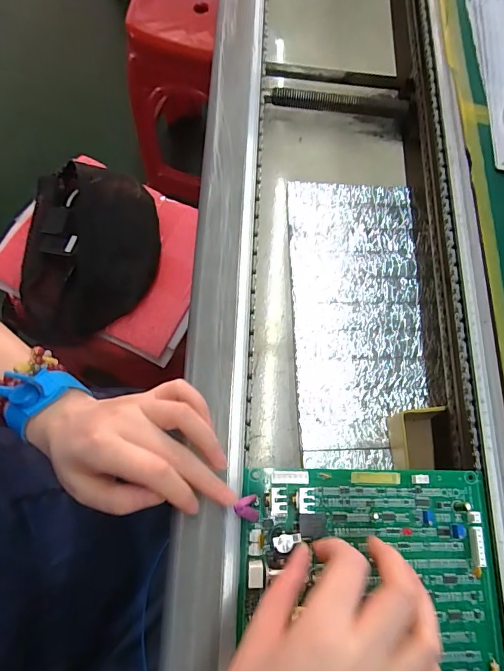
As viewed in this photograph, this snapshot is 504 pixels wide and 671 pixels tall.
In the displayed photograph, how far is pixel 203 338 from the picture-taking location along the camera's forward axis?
0.324 metres

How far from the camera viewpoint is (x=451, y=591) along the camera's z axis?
25.7cm

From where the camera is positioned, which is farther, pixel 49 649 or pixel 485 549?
pixel 49 649

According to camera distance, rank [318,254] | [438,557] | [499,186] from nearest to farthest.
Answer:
[438,557]
[499,186]
[318,254]

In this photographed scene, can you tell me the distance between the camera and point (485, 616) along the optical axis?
250 mm

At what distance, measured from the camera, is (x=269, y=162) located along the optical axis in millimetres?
552

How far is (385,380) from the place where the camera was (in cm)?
41.6

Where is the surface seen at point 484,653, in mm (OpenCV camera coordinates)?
(163, 223, 242)

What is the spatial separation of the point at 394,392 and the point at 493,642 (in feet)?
0.748

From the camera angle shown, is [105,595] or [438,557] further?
[105,595]

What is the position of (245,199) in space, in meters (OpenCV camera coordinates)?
(-0.002, -0.119, 0.377)

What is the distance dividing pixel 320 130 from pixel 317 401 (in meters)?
0.367

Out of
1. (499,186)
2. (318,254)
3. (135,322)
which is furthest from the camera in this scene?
(135,322)

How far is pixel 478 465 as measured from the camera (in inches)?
11.58

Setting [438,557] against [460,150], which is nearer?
[438,557]

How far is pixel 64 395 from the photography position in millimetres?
298

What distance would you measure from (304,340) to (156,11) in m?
0.862

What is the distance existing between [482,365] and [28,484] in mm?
401

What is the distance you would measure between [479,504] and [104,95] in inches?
86.88

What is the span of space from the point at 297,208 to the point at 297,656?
17.75 inches

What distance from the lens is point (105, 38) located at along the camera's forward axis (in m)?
1.814

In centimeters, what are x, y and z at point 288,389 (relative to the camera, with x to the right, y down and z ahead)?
(4.2, 6.1, 42.7)

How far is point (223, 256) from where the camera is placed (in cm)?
35.8
